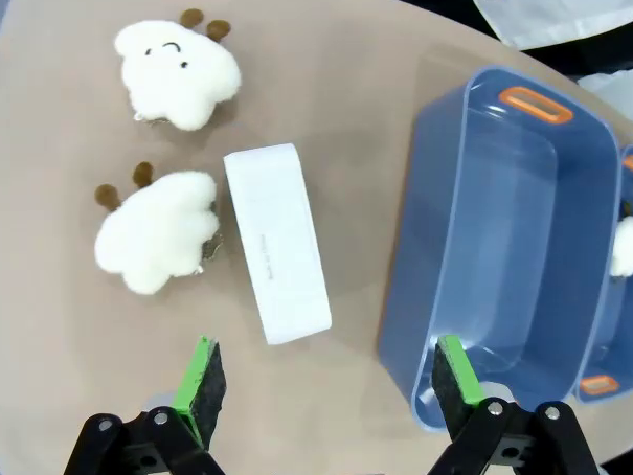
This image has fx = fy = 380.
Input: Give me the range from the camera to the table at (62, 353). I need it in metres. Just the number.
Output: 0.281
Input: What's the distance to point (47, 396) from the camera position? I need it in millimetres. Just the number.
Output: 280
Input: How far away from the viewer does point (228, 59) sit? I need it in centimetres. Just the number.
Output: 25.5
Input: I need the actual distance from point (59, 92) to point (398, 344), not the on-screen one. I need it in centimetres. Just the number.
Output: 36.1
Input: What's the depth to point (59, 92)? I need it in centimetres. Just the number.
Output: 25.9
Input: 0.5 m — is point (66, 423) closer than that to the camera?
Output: Yes.
